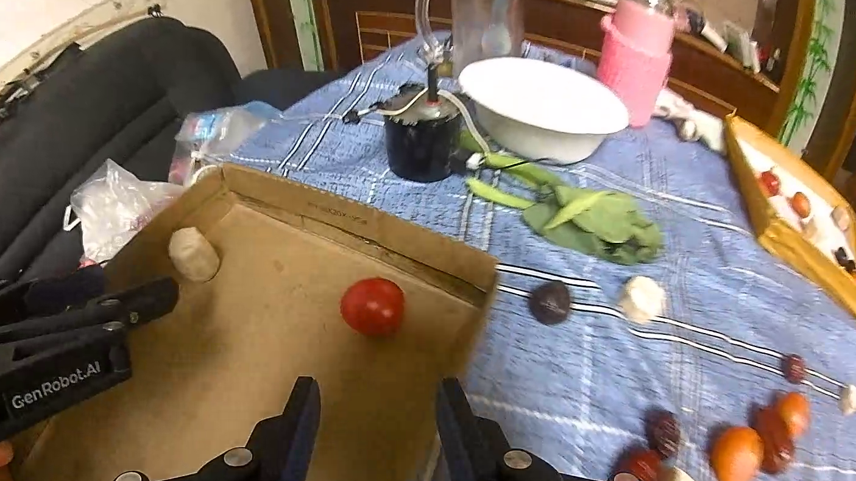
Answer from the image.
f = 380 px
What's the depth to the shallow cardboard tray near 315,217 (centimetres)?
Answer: It's 23.1 centimetres away.
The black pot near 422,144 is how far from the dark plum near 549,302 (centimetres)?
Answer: 13.7 centimetres
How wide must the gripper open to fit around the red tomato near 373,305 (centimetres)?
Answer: Approximately 3.2 centimetres.
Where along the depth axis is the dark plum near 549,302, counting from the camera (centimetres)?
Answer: Looks like 18.5 centimetres.
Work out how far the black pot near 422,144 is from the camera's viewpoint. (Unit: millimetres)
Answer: Its depth is about 245 millimetres.
